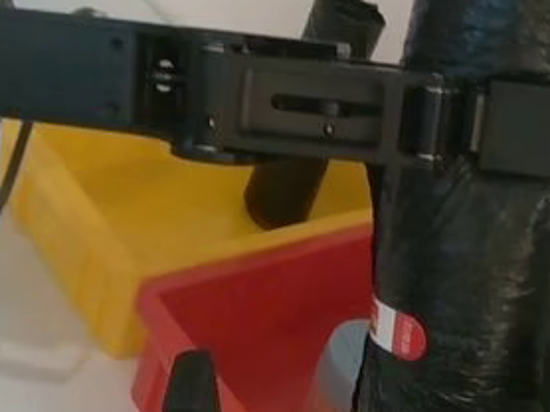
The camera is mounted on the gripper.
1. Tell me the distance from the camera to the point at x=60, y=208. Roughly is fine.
40 cm
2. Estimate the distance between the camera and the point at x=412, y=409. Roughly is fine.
18 cm
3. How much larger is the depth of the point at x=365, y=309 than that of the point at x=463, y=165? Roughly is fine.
34 cm
